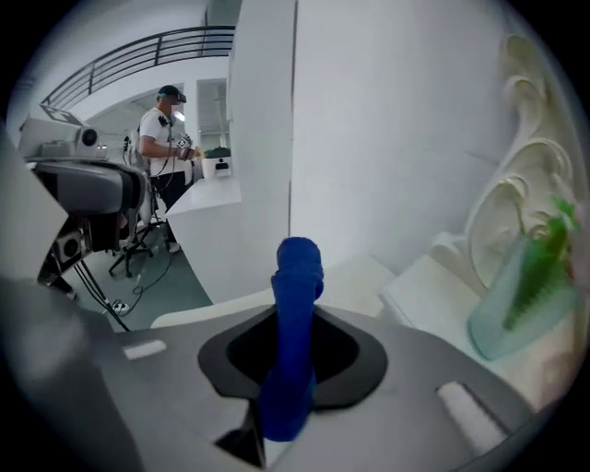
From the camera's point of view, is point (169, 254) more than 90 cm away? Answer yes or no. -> Yes
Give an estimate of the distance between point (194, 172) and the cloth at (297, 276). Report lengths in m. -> 2.448 m
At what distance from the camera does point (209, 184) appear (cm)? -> 99.8 cm
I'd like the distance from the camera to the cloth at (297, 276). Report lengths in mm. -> 93 mm
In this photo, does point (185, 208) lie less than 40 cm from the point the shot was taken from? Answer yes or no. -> No
